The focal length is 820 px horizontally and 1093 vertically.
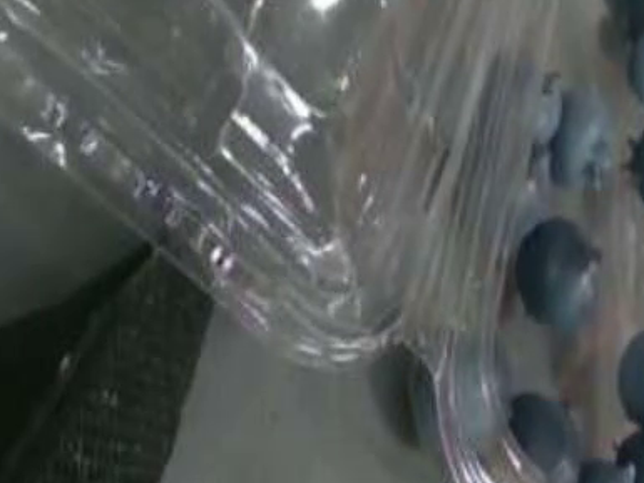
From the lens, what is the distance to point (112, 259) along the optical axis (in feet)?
0.390

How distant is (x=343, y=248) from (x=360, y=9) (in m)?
0.032

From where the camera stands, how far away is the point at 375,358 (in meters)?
0.146

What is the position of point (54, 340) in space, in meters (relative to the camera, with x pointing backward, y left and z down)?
(-0.093, 0.028, 0.008)

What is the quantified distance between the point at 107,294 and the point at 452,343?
7.6 centimetres

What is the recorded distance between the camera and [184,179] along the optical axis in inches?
4.86

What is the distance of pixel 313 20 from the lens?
0.138 metres

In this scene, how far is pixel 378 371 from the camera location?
0.148 m

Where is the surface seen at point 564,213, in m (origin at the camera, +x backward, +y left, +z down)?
(-0.196, -0.061, -0.005)

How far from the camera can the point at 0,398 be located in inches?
3.42

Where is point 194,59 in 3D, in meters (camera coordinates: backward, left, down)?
(-0.125, 0.018, -0.020)

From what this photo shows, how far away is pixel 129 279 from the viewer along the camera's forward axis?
101 mm

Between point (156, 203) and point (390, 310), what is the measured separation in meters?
0.045

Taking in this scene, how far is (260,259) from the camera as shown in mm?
130

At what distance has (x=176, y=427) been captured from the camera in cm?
11.2

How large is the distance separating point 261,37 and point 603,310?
117 millimetres

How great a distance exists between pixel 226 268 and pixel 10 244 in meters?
0.030
